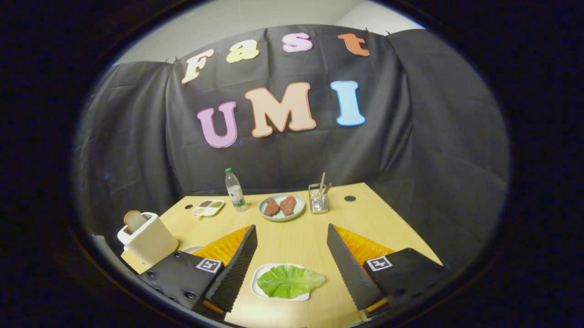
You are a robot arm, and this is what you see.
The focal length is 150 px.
What is the true 3D distance from the bottle at (235, 191) to the point at (330, 125)?
A. 118 centimetres
B. 65 centimetres
B.

Determine whether the bottle at (235, 191) is located at a distance greater than 30 centimetres from the camera.
A. No
B. Yes
B.

Not the pixel distance, the real one: how far is the point at (237, 130) from the point at (325, 211)?
A. 72 centimetres
B. 143 centimetres
C. 102 centimetres
A.

Of the point at (293, 212) and the point at (234, 100), which lies nearer to the camera?
A. the point at (234, 100)
B. the point at (293, 212)
B.

Which one's further back, the point at (372, 212) or the point at (237, 130)?
A. the point at (237, 130)
B. the point at (372, 212)
A.

What is the distance between the camera and the point at (330, 125)?
A. 43 centimetres
B. 82 centimetres
C. 22 centimetres
B.

Roughly how far is the point at (293, 212) from the point at (372, 212) in the actual scene?
A. 35 centimetres
B. 50 centimetres
A.

Camera distance of the point at (357, 202)?
A. 115 centimetres
B. 67 centimetres
B.

